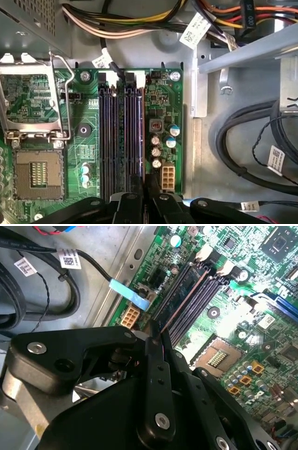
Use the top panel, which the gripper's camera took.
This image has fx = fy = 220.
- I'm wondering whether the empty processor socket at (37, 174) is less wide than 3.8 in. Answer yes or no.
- Yes.
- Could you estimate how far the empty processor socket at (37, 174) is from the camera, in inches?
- Somewhere near 7.2 in.
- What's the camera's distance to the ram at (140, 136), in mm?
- Depth: 168 mm.
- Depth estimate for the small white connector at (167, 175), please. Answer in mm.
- About 172 mm from the camera.
